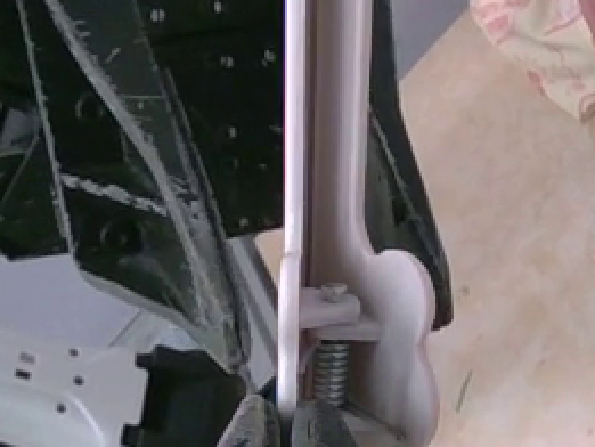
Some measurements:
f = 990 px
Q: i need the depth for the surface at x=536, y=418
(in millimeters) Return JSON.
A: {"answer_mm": 543}
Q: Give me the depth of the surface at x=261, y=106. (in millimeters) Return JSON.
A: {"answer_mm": 239}
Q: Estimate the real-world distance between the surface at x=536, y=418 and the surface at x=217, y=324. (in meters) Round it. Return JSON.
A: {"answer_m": 0.40}
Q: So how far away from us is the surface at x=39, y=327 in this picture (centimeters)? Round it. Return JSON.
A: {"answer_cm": 89}
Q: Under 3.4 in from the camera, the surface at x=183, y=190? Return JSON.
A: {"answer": false}
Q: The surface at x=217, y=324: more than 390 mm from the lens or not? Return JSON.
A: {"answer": false}
